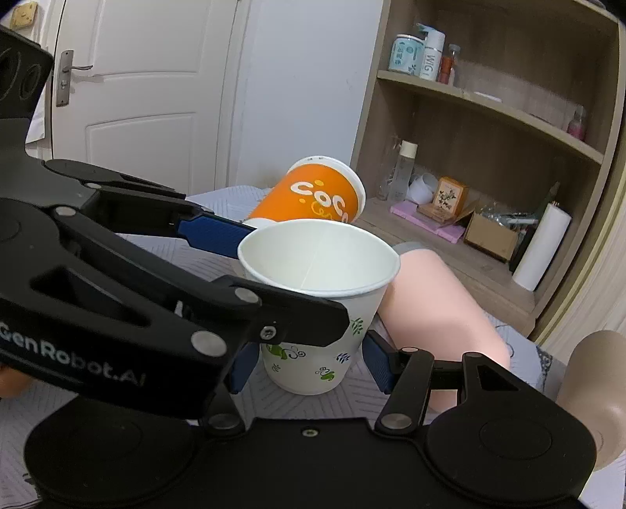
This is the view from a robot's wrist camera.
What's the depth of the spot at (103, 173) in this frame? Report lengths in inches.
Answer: 4.5in.
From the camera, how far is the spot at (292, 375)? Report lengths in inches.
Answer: 5.6in.
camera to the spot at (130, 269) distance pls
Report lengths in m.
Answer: 0.062m.
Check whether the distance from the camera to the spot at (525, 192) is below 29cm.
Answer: No.
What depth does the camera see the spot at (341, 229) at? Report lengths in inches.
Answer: 5.9in.
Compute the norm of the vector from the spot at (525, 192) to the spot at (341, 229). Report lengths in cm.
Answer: 70.9cm.
